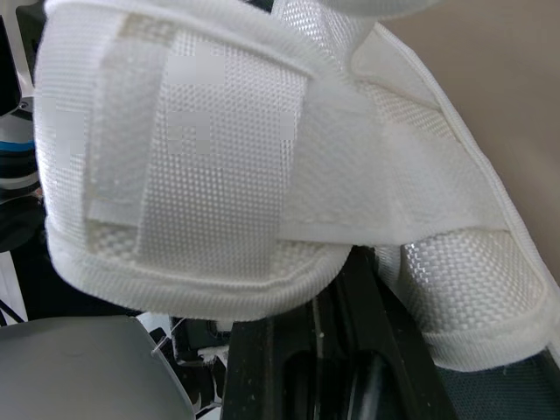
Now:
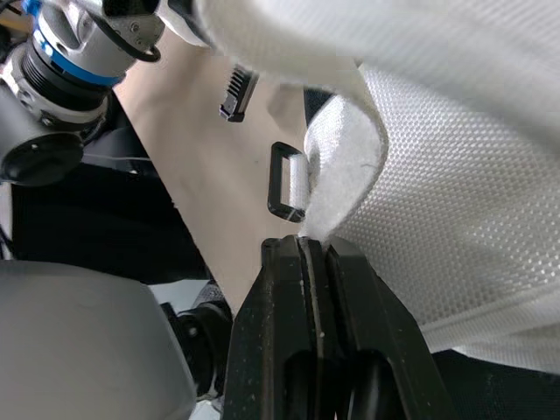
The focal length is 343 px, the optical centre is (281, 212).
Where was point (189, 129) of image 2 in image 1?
hidden
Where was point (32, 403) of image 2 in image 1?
out of view
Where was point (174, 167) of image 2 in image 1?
hidden
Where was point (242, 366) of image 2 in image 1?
on the gripper
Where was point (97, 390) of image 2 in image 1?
out of view
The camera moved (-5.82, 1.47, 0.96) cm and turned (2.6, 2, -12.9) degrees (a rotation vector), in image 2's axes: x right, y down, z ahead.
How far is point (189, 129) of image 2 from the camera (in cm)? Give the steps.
Match in image 1: hidden, so can't triangulate
Estimated depth ~ 27.5 cm
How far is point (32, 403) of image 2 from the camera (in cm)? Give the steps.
Match in image 1: out of view, so can't triangulate
Estimated depth ~ 19.2 cm
